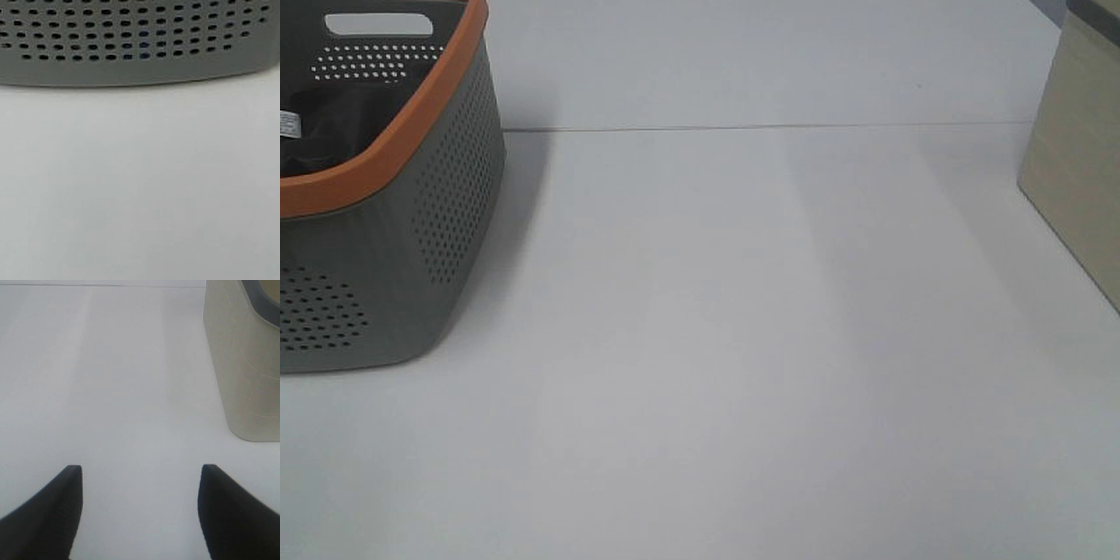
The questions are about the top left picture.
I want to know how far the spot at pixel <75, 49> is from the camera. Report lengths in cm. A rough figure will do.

Roughly 41 centimetres.

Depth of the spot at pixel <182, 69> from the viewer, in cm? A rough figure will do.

I'd say 43 centimetres.

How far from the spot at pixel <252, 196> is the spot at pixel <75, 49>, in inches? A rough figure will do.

5 inches or so.

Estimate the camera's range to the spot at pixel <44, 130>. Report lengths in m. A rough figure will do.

About 0.43 metres.

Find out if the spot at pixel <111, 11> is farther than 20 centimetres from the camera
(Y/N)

Y

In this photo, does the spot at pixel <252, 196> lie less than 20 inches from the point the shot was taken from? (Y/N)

Y

